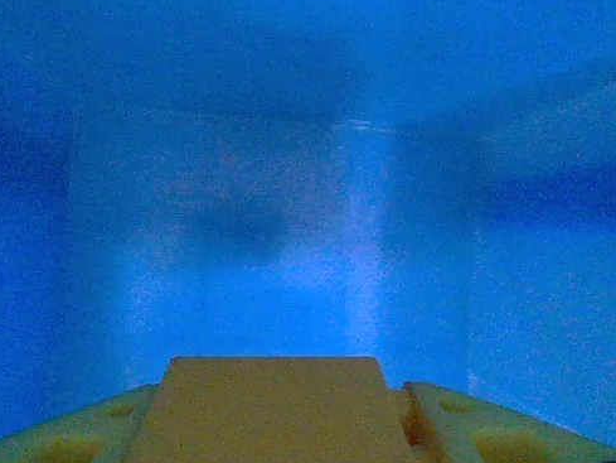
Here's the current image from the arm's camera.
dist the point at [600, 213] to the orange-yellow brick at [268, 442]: 9.3cm.
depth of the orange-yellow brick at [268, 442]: 6.4cm.
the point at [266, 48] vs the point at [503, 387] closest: The point at [266, 48].
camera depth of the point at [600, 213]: 11.5cm.
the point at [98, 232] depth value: 13.9cm.
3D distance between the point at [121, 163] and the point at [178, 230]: 2.5cm.
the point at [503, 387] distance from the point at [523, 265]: 3.5cm.
